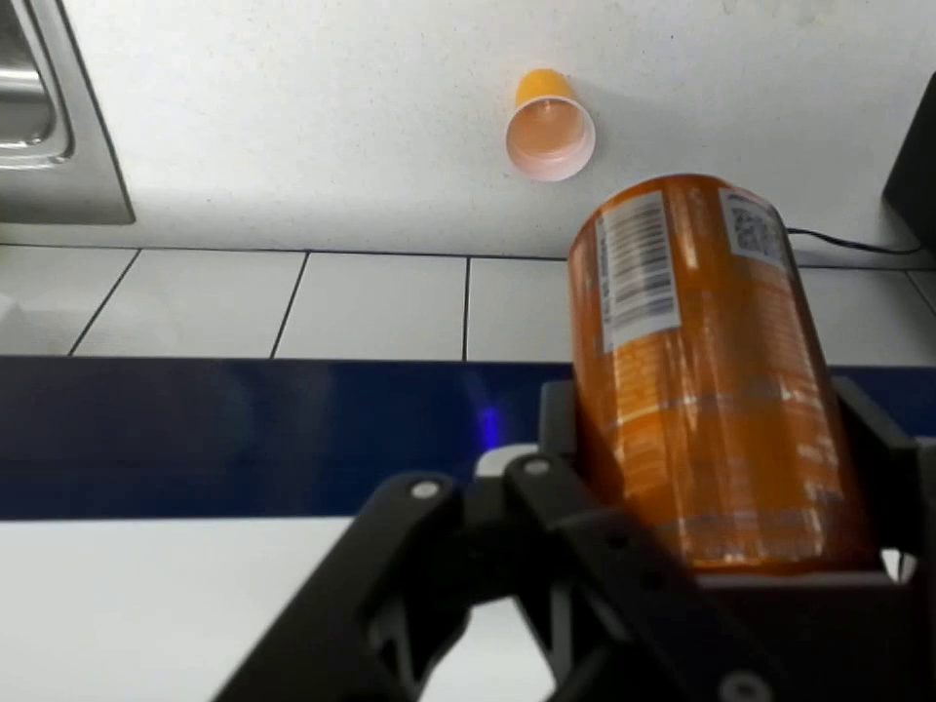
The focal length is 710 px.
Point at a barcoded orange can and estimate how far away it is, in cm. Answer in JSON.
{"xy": [711, 432], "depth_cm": 12.8}
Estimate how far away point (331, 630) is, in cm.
8.5
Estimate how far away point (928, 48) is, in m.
0.796
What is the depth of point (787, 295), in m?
0.151
